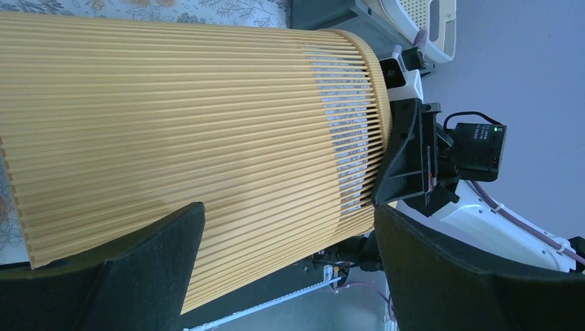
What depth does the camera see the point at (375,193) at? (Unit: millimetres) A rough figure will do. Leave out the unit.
267

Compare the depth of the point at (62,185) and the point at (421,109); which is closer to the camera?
point at (62,185)

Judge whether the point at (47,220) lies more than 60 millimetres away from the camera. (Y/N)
Y

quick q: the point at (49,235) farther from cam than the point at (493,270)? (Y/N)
Y

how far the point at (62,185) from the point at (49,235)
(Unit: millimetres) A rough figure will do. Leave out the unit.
23

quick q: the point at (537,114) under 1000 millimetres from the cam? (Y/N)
Y

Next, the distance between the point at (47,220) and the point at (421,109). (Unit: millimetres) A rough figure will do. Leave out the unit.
316

